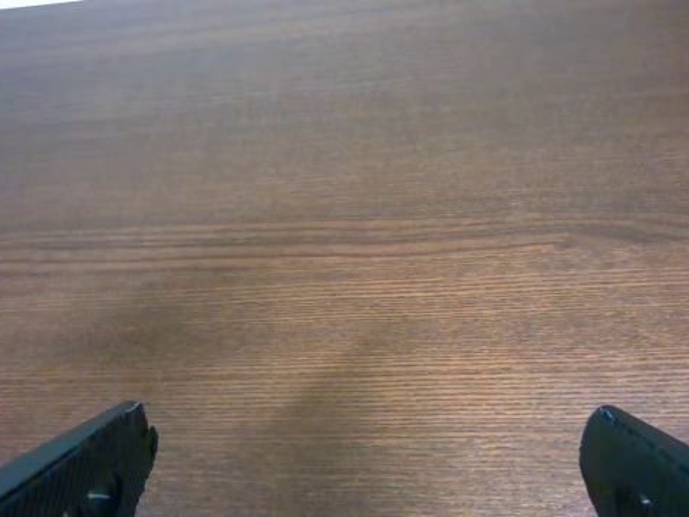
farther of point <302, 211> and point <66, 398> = Point <302, 211>.
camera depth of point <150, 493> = 8.0 inches.
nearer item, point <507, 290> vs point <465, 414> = Point <465, 414>.
